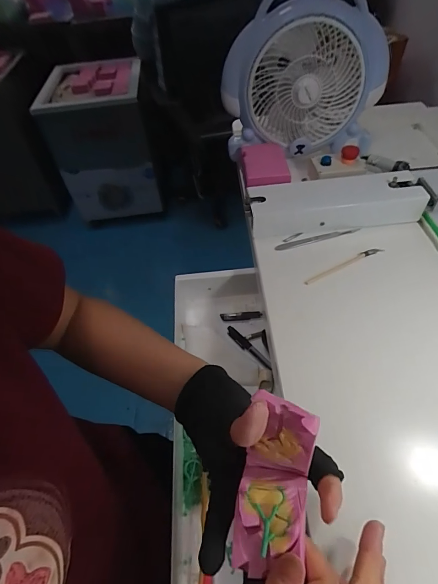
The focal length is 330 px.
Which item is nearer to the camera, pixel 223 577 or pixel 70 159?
pixel 223 577

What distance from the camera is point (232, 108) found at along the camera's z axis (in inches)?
23.21

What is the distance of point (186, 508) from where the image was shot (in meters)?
0.398

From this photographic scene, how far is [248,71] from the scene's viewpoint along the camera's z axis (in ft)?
1.868

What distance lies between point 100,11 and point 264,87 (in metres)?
1.574

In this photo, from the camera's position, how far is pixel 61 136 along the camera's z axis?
4.469ft

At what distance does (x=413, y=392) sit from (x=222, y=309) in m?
0.393

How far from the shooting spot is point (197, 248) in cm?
174.2

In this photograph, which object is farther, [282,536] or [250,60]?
[250,60]

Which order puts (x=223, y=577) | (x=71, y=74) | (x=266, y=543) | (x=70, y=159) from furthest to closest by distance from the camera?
(x=71, y=74) → (x=70, y=159) → (x=223, y=577) → (x=266, y=543)

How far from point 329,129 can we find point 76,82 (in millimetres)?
1496

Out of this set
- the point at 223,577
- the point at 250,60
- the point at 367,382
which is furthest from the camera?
the point at 367,382

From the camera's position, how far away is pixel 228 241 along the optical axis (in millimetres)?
1680

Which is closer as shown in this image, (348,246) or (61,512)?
(61,512)

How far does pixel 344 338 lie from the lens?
645 mm

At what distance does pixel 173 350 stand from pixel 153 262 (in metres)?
1.528

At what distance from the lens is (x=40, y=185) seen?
158.7 cm

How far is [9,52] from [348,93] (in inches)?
72.65

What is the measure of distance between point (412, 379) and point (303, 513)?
498 mm

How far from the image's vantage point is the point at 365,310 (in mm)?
603

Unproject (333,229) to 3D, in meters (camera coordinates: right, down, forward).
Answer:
(0.173, -0.094, 0.508)

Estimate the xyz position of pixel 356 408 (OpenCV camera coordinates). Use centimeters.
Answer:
(27.7, 23.6, 67.7)

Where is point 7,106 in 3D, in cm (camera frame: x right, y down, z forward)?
(-84.4, -73.9, 132.1)
